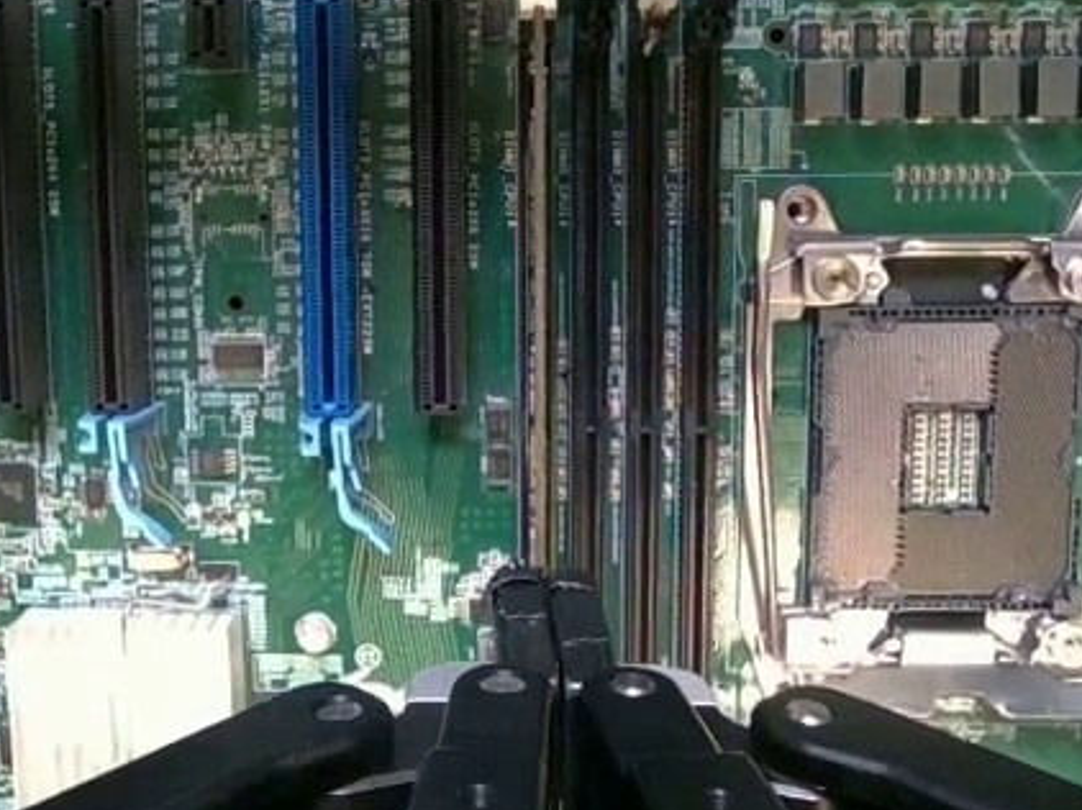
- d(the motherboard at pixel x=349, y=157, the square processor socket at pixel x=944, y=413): 12.2 centimetres
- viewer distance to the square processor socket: 18.9 centimetres
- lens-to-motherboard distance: 18.7 centimetres
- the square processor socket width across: 4.8 centimetres
